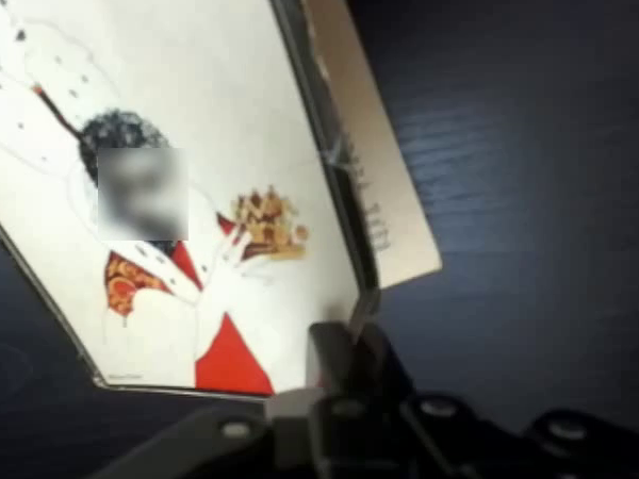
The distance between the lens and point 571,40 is 205 millimeters.
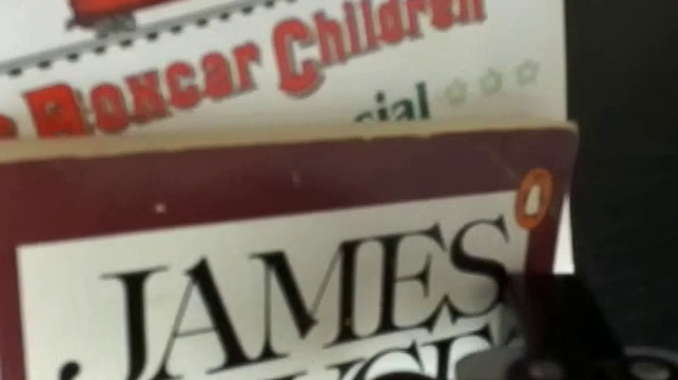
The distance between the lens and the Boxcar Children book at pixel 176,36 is 140 millimeters.
